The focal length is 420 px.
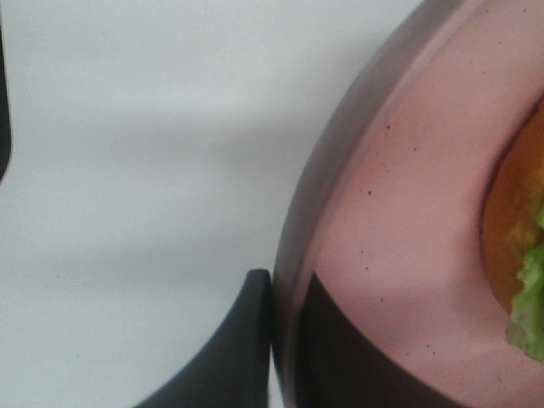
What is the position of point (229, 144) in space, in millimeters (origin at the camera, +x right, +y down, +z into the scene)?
(-23, -25, 234)

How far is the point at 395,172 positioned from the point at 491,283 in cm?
5.8

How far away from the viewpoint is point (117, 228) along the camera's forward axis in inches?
9.21

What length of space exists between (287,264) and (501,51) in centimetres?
8.0

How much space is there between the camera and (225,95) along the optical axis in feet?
0.733

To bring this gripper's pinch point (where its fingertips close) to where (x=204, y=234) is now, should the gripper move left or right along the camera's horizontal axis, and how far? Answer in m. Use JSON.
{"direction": "left", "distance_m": 0.040}

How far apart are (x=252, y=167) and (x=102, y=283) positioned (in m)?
0.108

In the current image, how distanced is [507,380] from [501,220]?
6.6 centimetres

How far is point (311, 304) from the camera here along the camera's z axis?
9.5cm

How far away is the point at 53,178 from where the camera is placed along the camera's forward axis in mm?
215

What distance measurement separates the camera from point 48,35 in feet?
0.634

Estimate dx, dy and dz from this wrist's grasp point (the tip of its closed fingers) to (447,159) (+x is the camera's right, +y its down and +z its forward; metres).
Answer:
(0.052, -0.040, 0.007)

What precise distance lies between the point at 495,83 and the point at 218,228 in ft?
0.558

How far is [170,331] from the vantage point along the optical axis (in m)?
0.270

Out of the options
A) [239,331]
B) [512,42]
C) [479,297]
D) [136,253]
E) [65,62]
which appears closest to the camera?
[239,331]

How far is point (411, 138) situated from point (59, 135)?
0.169m

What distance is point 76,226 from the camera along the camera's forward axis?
228mm

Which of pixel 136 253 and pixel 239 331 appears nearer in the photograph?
pixel 239 331

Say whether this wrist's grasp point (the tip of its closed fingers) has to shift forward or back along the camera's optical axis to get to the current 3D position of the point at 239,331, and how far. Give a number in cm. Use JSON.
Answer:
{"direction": "back", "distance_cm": 3.7}

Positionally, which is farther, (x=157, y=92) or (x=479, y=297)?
(x=157, y=92)

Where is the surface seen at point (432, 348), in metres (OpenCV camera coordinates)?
(0.055, 0.055, 0.147)

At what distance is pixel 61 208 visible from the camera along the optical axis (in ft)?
0.729

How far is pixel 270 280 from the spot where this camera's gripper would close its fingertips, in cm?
1.4

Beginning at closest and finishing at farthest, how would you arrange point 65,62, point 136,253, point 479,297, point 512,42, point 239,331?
point 239,331 < point 512,42 < point 479,297 < point 65,62 < point 136,253

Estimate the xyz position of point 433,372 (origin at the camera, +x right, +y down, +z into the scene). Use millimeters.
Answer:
(56, 64, 149)

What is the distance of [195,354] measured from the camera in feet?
0.873
